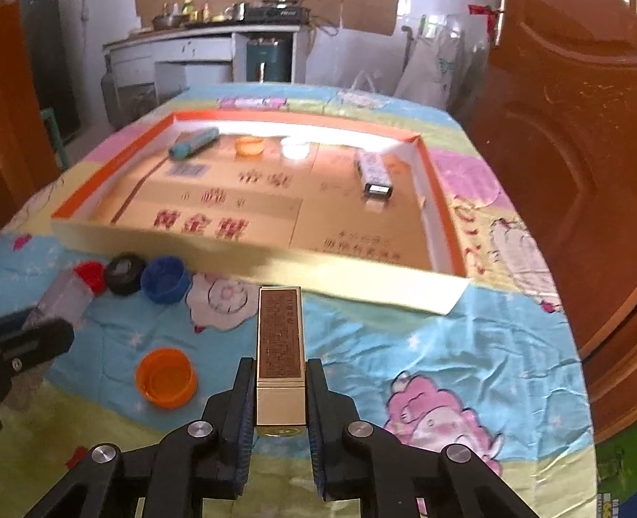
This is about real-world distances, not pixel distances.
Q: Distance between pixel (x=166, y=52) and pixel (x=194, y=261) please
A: 1820 millimeters
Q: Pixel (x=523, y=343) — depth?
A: 182 millimeters
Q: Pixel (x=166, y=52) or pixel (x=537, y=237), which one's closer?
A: Pixel (x=537, y=237)
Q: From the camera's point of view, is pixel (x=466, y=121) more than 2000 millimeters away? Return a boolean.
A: False
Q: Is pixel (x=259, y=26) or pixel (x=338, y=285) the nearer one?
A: Pixel (x=338, y=285)
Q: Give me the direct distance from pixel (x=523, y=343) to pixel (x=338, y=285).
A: 138 millimeters
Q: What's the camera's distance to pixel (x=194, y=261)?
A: 189 millimeters
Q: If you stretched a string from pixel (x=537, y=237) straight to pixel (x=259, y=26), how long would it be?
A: 1489 millimeters
